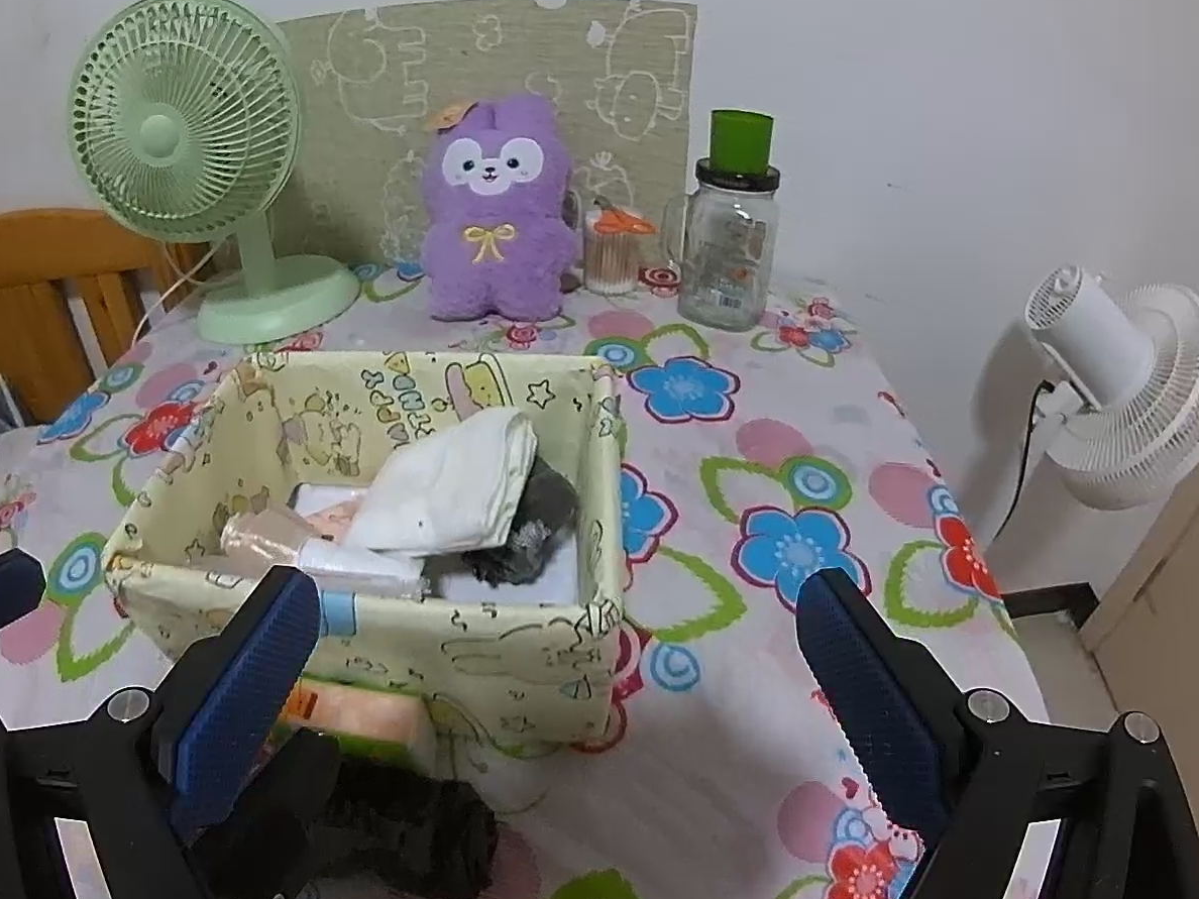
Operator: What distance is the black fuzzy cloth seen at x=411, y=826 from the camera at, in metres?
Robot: 0.176
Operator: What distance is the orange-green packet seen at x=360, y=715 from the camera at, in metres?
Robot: 0.191
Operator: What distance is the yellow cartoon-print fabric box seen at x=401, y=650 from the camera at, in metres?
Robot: 0.190
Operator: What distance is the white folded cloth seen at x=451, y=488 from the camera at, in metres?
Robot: 0.262
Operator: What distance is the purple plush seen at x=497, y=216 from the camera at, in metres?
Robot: 0.512
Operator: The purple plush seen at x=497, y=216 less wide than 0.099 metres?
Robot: No.
